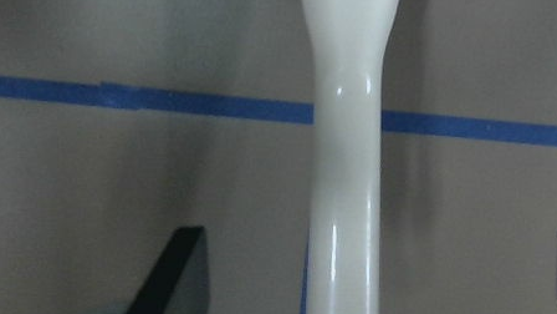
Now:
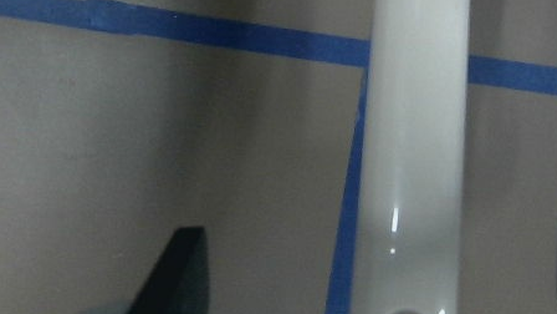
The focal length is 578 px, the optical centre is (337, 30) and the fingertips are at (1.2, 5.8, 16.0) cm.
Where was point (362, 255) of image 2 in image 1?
[312, 277]
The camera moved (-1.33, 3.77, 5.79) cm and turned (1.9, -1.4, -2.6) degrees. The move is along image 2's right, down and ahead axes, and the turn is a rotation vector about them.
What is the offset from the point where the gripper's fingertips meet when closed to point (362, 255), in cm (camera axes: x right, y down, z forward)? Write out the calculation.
Match in image 1: (312, 277)
Lens distortion: small
Without the rotation = (312, 277) rotated by (-1.9, 1.4, 2.6) degrees = (314, 299)
Disparity in x = 314 - 362 = -48 px
Pixels from centre = 314 - 337 = -23 px
Depth = (focal length × move right - pixels from centre × move ahead) / disparity = (578 × (-1.33) - (-23) × 5.79) / (-48) = (-768.74 - (-133.17)) / (-48) = -635.57 / (-48) = 13.2 cm
Right of the camera = (x - centre x) × depth / focal length = (362 - 337) × 13.2 / 578 = 0.6 cm
Down from the camera = (y - centre y) × depth / focal length = (255 - 30) × 13.2 / 578 = 5.1 cm
From the fingertips = (right, down, depth) - fingertips = (0.6, 5.1, 13.2) - (1.2, 5.8, 16.0) = (-0.6, -0.7, -2.8) cm
If I closed now, would that point be between the fingertips? maybe
